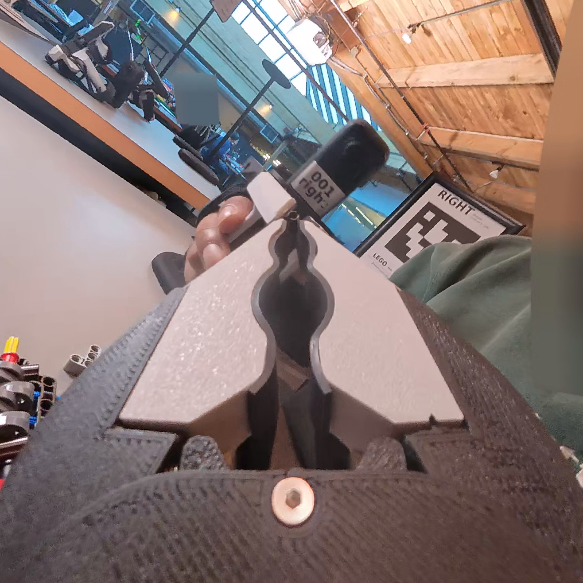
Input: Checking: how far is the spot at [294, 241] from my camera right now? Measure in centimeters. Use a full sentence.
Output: From the viewpoint of this photo, the spot at [294, 241] is 13.1 cm away.
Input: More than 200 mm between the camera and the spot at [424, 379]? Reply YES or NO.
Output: NO
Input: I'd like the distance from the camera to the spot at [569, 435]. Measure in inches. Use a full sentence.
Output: The depth of the spot at [569, 435] is 9.1 in.
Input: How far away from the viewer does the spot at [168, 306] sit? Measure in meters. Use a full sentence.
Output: The z-distance from the camera to the spot at [168, 306] is 0.091 m.
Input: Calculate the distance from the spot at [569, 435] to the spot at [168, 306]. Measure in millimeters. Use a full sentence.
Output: The distance of the spot at [569, 435] from the spot at [168, 306] is about 263 mm.
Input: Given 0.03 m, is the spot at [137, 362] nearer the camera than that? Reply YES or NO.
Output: NO
